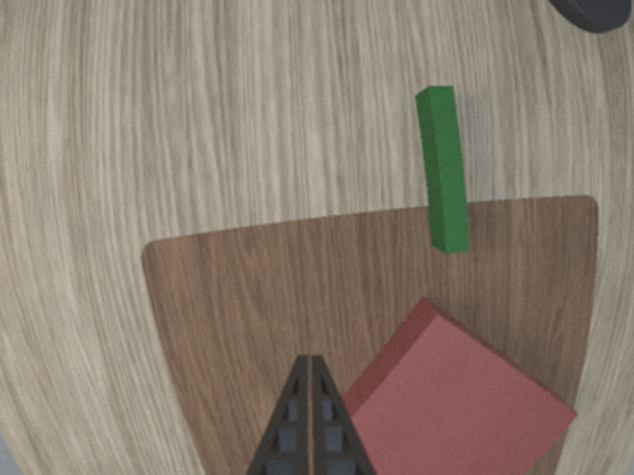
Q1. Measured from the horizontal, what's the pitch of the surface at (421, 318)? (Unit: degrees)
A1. 90

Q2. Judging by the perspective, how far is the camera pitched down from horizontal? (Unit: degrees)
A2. 80

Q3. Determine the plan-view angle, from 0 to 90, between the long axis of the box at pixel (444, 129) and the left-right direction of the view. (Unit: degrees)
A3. 82

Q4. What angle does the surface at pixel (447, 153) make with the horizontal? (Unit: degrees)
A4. 0

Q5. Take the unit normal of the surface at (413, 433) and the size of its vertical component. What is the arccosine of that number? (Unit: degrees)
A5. 0

